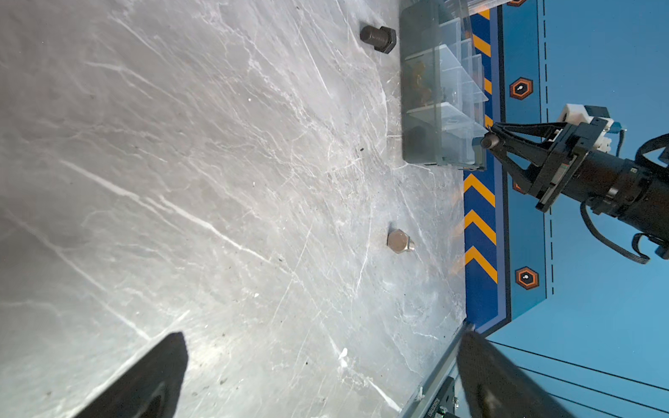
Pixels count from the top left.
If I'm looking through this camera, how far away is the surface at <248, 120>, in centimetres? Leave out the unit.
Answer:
18.3
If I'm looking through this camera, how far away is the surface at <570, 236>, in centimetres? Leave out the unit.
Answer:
61.3
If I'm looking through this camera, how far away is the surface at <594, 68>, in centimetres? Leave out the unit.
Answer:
56.8
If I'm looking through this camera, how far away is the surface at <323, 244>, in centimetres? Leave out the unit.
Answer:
25.1
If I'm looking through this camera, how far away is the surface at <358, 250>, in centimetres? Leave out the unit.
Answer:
29.7
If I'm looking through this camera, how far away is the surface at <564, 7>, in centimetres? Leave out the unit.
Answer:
58.4
